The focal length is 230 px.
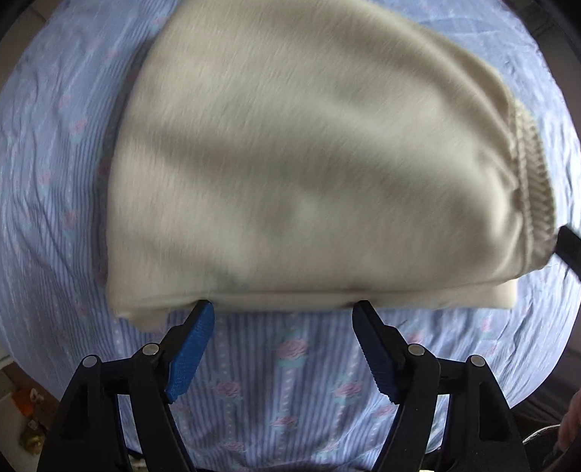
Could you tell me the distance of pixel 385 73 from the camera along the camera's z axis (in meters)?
0.12

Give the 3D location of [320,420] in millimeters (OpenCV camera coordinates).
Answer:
(27, 157, 153)

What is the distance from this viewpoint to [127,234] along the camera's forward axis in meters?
0.12

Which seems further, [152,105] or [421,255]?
[421,255]

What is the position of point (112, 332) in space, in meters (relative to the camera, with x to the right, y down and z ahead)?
(-0.148, 0.080, 0.139)

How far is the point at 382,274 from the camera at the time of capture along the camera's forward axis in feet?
0.46

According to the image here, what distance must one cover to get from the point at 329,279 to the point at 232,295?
0.06 metres

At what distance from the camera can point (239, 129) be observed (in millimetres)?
116

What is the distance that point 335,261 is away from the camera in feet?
0.44

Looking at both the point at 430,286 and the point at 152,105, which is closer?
the point at 152,105

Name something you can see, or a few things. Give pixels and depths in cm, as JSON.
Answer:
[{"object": "pants", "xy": [286, 158], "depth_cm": 12.2}]

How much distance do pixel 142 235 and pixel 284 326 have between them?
10.6 cm

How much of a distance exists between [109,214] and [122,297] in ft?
0.18

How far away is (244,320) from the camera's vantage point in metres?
0.14

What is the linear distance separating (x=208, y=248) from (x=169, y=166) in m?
0.05

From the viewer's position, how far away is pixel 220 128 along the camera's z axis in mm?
114

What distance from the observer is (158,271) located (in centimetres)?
12.4

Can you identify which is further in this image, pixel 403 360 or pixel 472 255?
pixel 472 255
